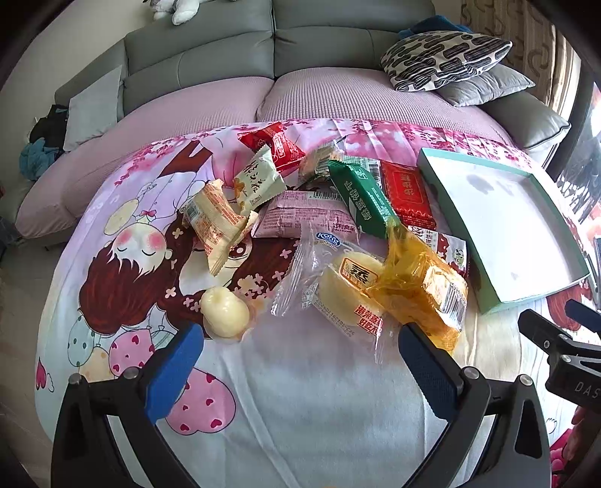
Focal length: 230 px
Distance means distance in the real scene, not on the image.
How distant is the point at (x=178, y=431) from the point at (x=182, y=199)? Roughly is fine. Answer: around 26 cm
Does the camera see the point at (x=210, y=215) from a shorter distance than the point at (x=182, y=199)? Reply YES or NO. Answer: YES
Measure the point at (x=454, y=166) to the point at (x=308, y=71), straight line. Roughly is fine. Answer: around 70 cm
How far does the point at (x=445, y=316) sit from the point at (x=210, y=215)? Roughly is fine. Answer: around 20 cm
